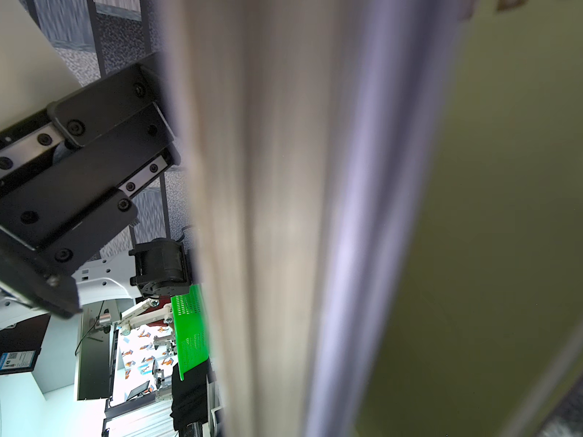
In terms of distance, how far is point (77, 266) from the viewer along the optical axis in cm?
12.4

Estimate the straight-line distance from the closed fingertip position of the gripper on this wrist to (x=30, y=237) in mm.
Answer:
127

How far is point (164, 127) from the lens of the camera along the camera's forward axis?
16.0 centimetres

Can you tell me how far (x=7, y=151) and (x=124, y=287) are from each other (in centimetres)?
30.2

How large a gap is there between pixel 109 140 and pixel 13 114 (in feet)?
0.124

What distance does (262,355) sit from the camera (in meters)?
0.051

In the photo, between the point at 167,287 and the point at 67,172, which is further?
the point at 167,287

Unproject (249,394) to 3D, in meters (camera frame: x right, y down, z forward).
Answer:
(-0.011, 0.041, 0.060)

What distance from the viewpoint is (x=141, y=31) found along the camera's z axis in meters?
0.503

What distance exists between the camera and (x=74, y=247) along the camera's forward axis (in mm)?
121

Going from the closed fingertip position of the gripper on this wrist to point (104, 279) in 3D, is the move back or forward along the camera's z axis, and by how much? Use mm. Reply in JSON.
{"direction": "forward", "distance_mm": 244}

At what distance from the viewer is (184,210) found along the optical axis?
0.712 metres

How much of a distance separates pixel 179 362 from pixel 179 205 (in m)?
0.458

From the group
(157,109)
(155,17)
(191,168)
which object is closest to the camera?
(191,168)

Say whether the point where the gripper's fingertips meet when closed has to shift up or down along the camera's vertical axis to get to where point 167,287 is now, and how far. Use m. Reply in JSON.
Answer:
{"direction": "down", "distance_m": 0.051}

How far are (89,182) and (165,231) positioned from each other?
64.6cm

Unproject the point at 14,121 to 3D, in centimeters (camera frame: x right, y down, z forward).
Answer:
(-12.6, -4.1, 10.2)

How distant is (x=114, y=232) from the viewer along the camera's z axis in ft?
0.453

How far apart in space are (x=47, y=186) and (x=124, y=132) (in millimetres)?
48

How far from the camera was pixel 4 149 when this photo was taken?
0.101 m

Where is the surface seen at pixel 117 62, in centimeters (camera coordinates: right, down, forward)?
(-37.9, -31.5, 50.5)

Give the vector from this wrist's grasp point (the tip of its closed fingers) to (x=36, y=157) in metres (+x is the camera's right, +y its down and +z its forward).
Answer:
(-0.120, -0.080, 0.018)

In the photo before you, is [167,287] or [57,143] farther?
[167,287]

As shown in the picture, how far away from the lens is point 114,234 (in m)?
0.138

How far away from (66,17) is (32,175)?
0.563m

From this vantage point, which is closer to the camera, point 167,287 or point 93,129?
point 93,129

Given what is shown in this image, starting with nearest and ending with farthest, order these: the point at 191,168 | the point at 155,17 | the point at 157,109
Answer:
the point at 191,168, the point at 157,109, the point at 155,17
